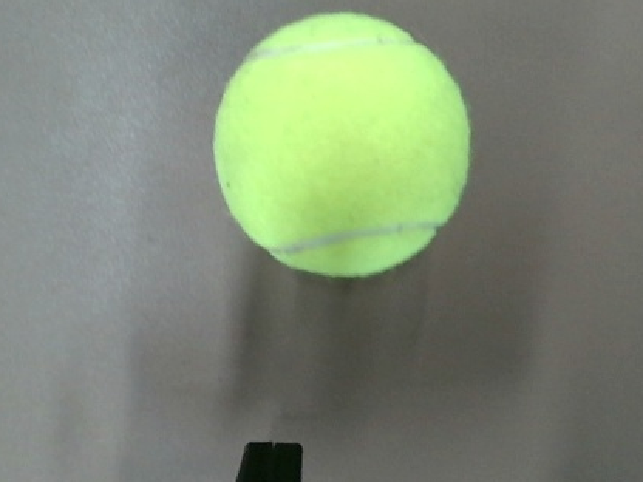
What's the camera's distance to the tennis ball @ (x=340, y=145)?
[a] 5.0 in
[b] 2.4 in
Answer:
a
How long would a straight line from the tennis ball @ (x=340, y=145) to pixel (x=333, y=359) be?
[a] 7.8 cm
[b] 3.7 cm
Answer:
a
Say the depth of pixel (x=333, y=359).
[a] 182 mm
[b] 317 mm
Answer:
a
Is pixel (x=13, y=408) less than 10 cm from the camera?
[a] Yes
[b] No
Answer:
b
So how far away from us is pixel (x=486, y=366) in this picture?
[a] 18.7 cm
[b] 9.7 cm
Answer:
a
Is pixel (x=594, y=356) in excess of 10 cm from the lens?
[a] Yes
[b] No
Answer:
a
